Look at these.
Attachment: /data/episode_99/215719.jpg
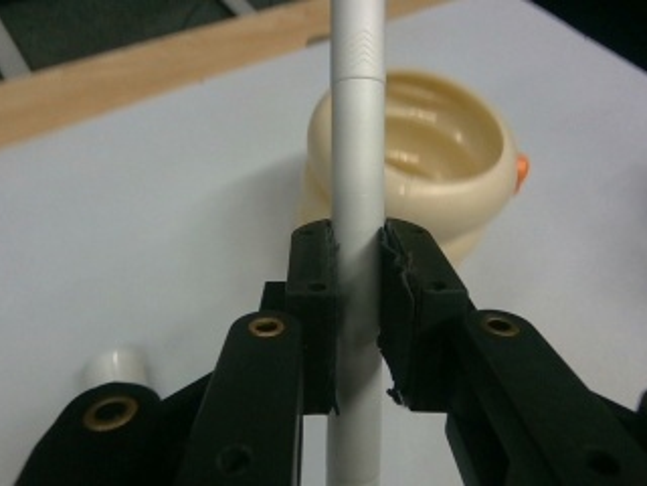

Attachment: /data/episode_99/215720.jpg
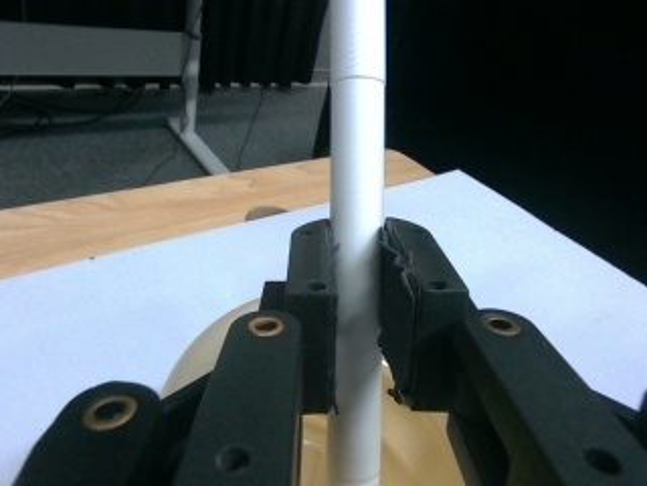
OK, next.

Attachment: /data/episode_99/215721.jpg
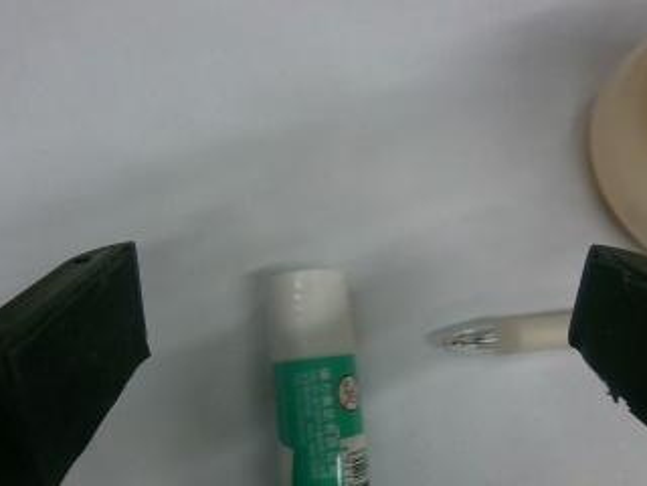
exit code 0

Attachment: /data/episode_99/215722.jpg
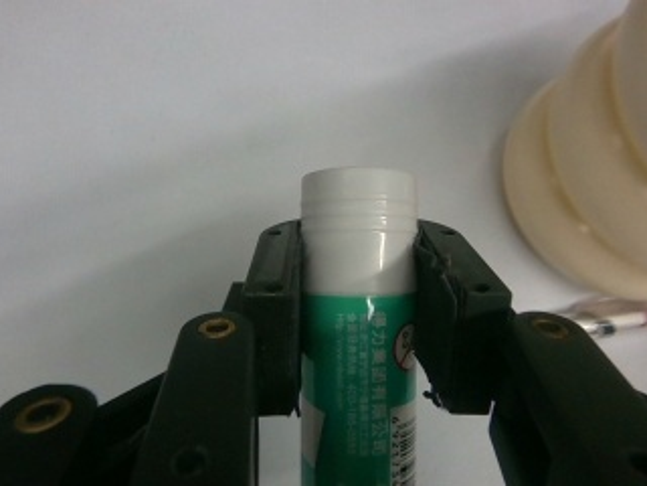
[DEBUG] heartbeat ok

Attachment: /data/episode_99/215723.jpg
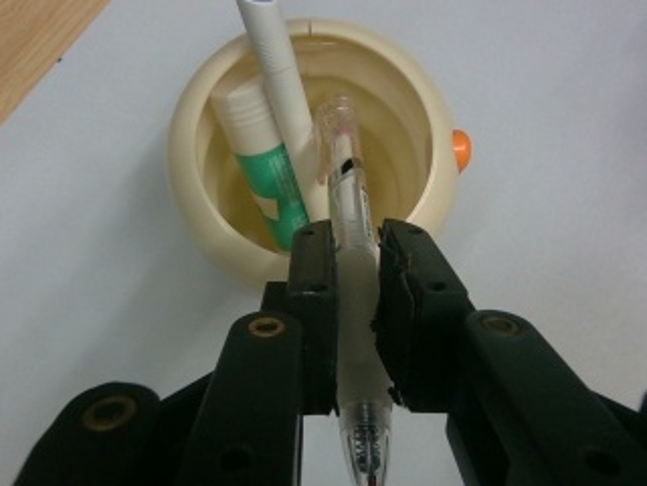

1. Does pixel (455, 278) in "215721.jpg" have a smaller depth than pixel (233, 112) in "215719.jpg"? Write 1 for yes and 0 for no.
1
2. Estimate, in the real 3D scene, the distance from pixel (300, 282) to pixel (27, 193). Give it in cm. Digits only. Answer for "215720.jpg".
147.1
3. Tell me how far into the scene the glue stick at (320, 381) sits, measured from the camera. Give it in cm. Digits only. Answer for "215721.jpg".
11.9
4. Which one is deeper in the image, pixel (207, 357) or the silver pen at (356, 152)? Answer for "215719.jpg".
pixel (207, 357)
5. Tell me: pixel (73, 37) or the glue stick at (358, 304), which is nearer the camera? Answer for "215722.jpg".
glue stick at (358, 304)
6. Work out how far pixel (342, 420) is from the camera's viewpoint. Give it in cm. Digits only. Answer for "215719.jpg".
9.2
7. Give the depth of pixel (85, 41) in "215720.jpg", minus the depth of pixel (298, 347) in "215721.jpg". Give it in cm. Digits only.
124.8
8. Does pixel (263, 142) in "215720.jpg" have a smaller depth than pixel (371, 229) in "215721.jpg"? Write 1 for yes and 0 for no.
0
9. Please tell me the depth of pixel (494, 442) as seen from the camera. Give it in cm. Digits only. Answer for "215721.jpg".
14.1
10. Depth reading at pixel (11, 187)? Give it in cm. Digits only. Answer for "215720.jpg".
126.0
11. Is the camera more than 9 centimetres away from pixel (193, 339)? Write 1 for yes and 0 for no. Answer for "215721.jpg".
1
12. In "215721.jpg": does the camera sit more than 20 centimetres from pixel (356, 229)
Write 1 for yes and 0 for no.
0
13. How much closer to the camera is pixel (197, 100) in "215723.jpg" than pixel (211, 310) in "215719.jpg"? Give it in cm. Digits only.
9.6
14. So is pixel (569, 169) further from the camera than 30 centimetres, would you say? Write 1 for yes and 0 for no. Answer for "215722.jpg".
0
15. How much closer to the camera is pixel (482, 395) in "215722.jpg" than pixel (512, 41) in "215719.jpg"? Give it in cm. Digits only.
39.3
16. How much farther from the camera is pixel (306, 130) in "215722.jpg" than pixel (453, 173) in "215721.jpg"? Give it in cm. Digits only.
2.6
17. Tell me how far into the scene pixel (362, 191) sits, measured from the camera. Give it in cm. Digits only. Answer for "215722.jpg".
7.9
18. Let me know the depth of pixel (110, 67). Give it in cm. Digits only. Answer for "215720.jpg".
146.7
